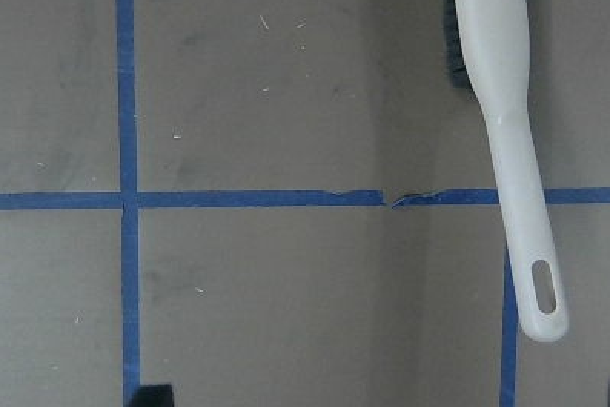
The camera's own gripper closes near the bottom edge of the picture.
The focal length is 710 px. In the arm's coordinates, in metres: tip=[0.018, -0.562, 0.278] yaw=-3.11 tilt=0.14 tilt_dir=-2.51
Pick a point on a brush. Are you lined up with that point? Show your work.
Brush: at (486, 19)
Going straight down, the gripper lands at: (303, 225)
Error right in the picture ~ 0.097 m
Error up in the picture ~ 0.116 m
Picture right, in the arm's axes = (cos(yaw), sin(yaw)) = (cos(-3.11), sin(-3.11)) = (-1.000, -0.032)
Picture up, in the arm's axes = (-sin(yaw), cos(yaw)) = (0.032, -1.000)
Move = error right * picture right + error up * picture up = 0.097 * (-1.000, -0.032) + 0.116 * (0.032, -1.000) = (-0.093, -0.119) m
New position = tip + move = (0.018, -0.562) + (-0.093, -0.119) = (-0.075, -0.681) m
Length of the move = sqrt((-0.093)**2 + (-0.119)**2) = 0.151 m
Lined up (within 0.02 m)? 0.151 >= 0.02, so no
